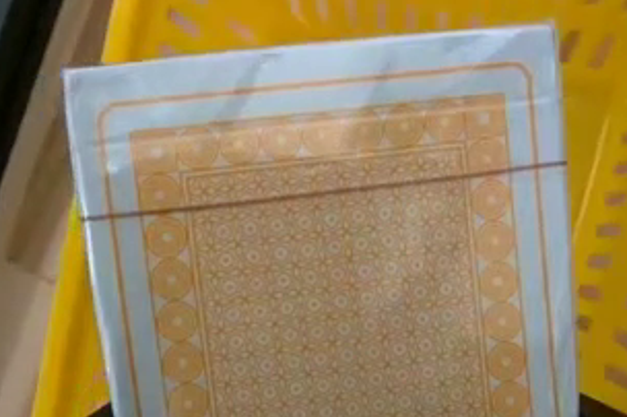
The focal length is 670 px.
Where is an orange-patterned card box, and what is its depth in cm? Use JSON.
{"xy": [335, 333], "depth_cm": 8.7}
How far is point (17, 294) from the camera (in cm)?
20.0
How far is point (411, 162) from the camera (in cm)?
8.6
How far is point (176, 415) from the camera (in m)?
0.09
